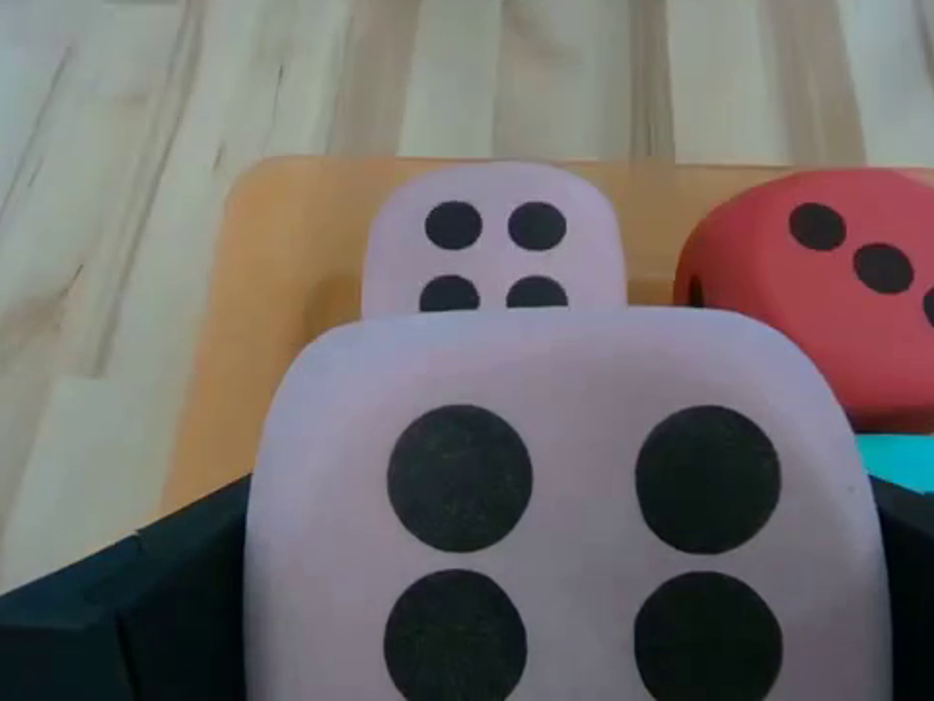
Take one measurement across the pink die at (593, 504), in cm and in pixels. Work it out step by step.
Actual span ≈ 7.6 cm
Opposite edges: (251, 504), (872, 504)
Apparent span = 872 − 251 = 621 px
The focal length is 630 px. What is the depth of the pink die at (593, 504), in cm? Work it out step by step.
Depth = focal length × actual span / apparent span = 630 × 7.6 / 621 = 7.7 cm
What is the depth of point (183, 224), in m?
0.289
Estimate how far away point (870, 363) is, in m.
0.171
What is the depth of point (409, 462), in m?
0.074
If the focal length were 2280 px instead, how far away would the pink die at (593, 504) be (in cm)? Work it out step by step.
Depth = focal length × actual span / apparent span = 2280 × 7.6 / 621 = 27.9 cm
